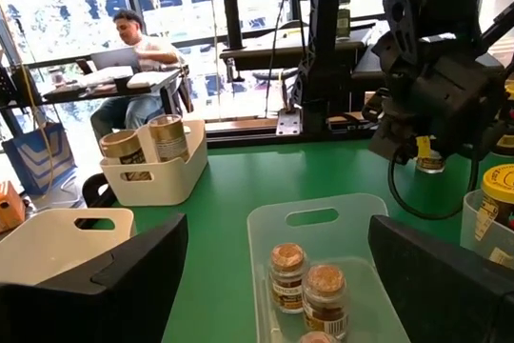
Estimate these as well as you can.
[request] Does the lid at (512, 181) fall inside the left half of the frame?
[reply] no
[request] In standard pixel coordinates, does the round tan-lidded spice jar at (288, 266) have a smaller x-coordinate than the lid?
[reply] yes
